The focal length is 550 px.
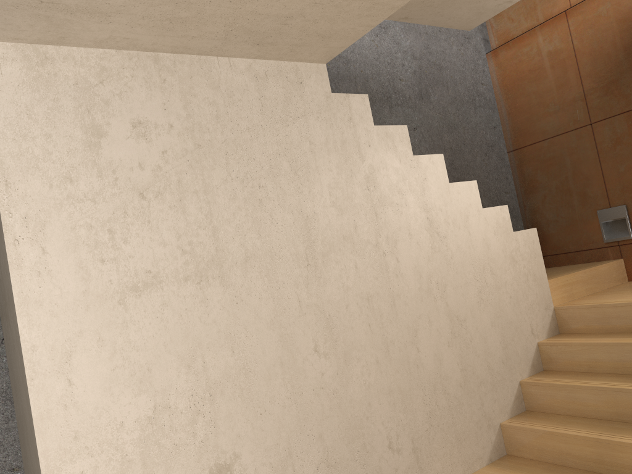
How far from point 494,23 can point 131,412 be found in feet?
15.0

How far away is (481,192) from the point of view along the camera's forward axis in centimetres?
467

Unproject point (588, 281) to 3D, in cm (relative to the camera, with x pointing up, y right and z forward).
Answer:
(-32, 195, 391)

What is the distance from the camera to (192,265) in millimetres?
2325

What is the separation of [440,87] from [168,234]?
3095mm

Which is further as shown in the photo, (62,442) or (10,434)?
(10,434)

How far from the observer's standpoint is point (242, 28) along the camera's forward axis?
7.63ft

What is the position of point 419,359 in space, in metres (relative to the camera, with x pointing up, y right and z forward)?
(-0.66, 0.56, 2.94)

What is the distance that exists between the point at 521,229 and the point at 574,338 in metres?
1.66

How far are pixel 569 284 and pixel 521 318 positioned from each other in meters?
0.59

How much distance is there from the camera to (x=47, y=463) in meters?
1.92

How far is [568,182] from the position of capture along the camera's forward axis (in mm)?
4508

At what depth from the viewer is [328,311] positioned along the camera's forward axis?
2.66 metres

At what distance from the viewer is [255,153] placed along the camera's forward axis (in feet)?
8.47

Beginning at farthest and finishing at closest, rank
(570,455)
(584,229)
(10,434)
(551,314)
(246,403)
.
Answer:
(584,229) > (551,314) > (570,455) > (10,434) > (246,403)

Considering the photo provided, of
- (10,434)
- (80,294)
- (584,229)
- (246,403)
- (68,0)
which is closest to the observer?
(68,0)

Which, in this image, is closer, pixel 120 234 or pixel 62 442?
pixel 62 442

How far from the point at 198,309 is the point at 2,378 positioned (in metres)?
1.07

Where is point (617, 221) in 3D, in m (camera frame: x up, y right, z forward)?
(0.12, 2.36, 4.28)

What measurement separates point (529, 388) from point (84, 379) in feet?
8.25

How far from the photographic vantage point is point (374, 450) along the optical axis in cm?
268

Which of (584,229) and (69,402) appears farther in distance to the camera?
(584,229)

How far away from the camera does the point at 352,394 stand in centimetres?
266
